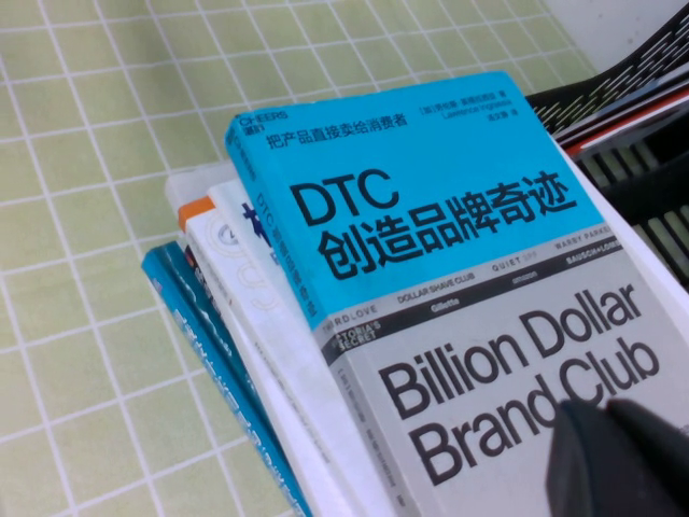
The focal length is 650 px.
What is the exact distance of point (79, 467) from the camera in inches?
13.64

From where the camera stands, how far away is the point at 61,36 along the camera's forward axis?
0.457 m

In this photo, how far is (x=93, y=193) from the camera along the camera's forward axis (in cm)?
41.4

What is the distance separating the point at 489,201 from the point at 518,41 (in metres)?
0.332

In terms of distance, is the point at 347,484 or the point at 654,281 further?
the point at 654,281

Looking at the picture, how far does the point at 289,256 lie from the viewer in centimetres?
29.0

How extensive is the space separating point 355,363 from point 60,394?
186 millimetres

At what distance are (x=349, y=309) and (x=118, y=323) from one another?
0.171 meters

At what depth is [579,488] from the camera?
9.3cm

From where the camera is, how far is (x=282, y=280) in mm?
299

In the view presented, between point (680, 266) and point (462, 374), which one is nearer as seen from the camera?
point (462, 374)

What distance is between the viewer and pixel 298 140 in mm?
315

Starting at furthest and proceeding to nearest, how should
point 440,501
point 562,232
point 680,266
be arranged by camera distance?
point 680,266 → point 562,232 → point 440,501

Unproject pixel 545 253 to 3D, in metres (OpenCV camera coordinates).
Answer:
(0.105, -0.006, 0.328)

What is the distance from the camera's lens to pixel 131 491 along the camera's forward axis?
34.7 cm

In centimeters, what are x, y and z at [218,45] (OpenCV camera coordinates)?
(-8.9, -16.7, 49.5)

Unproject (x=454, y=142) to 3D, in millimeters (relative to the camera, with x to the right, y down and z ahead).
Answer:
(63, -66, 347)

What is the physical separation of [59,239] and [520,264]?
268 mm

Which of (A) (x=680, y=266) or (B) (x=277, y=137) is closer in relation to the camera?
(B) (x=277, y=137)

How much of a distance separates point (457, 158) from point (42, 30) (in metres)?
0.309

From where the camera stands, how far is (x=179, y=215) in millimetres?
312

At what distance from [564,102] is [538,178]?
13.3 centimetres

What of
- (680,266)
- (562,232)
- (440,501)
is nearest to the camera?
(440,501)
